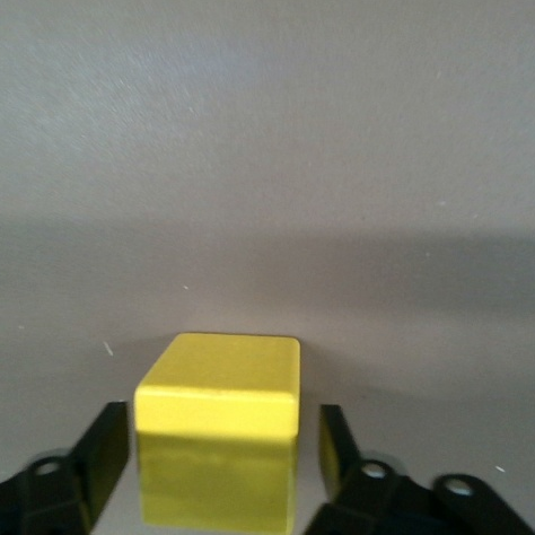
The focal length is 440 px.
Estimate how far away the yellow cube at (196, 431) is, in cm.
13.5
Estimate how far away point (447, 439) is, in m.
0.176
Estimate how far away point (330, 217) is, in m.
0.163
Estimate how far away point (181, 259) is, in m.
0.171
